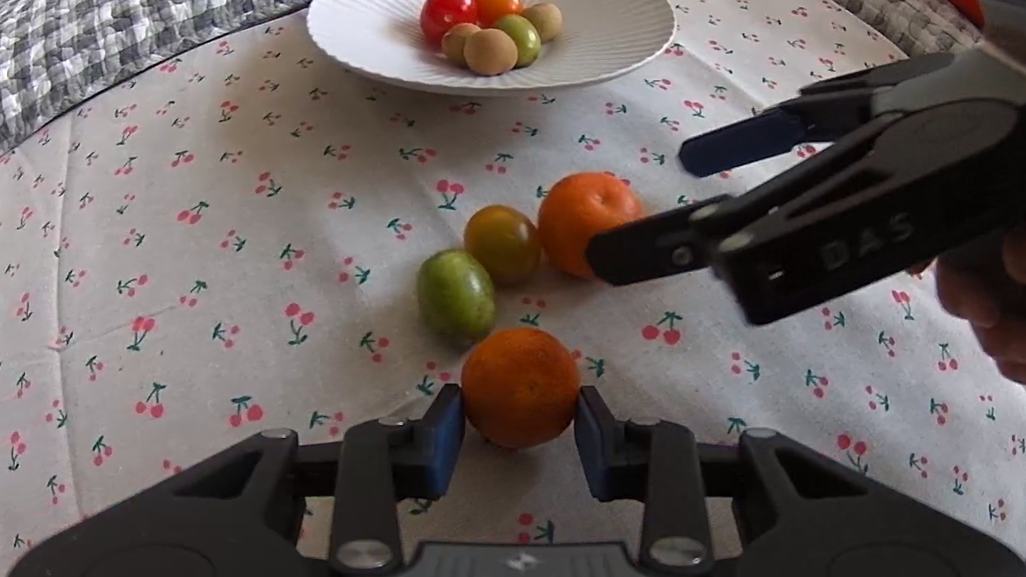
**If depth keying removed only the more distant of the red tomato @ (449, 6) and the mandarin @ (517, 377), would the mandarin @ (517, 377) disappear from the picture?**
No

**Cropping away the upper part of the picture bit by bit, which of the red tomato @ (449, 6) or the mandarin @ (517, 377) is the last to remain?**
The mandarin

